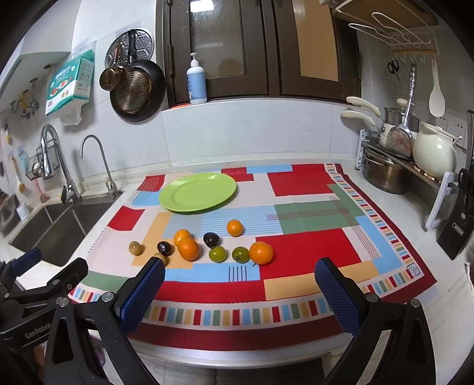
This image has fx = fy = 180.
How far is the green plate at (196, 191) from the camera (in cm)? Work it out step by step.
True size ~ 21.7 cm
Opposite edges: (158, 199), (235, 184)
Size in pixels = sqrt((235 - 158)**2 + (199 - 184)**2) = 78 px
Distance = focal length * true size / size in pixels = 180 * 21.7 / 78 = 50.1 cm
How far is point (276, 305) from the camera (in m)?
0.223
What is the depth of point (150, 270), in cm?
8.8
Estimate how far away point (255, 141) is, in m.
0.585
